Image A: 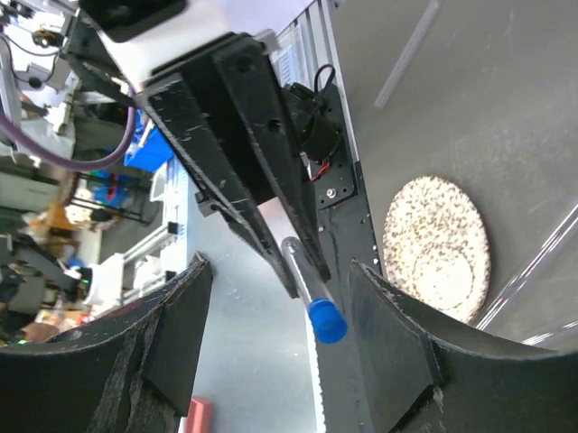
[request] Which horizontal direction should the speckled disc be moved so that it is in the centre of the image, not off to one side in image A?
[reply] Left.
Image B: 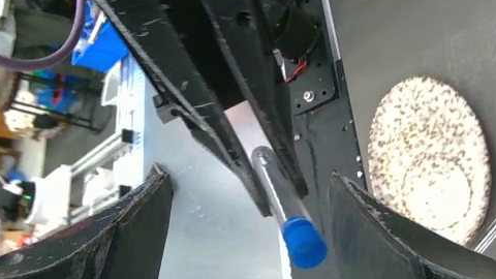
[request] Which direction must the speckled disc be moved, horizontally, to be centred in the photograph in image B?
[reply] Left.
